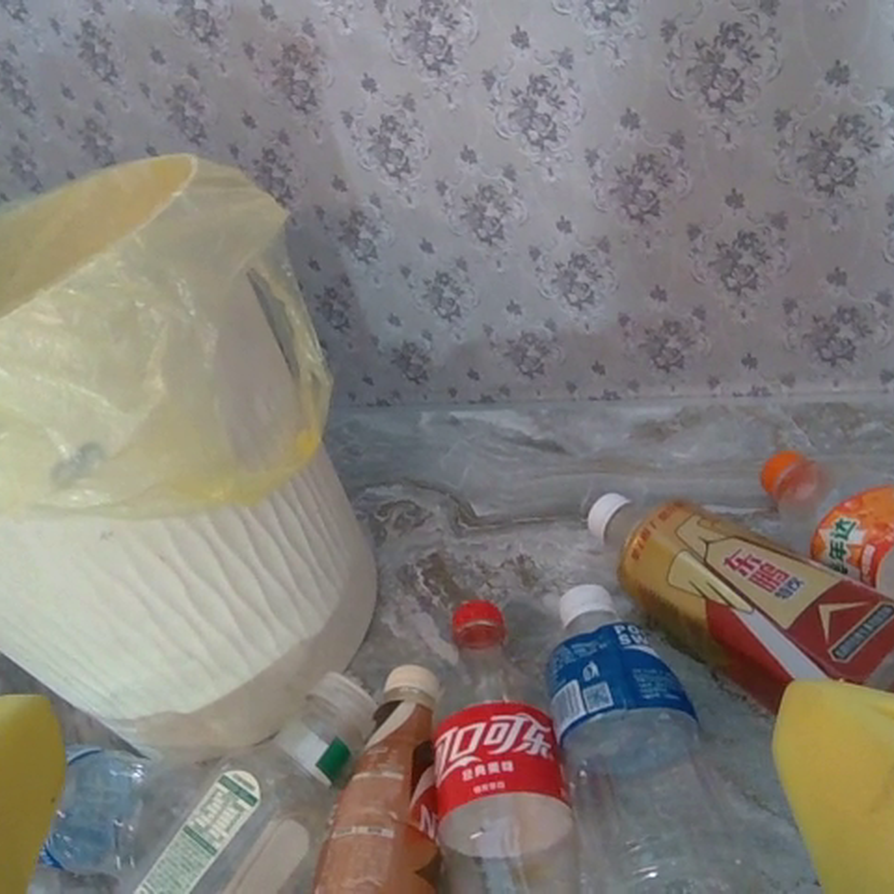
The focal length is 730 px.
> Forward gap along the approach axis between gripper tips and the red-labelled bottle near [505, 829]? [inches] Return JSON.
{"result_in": 5.6}
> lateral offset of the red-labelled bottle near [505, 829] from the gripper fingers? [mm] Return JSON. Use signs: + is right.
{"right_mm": 41}
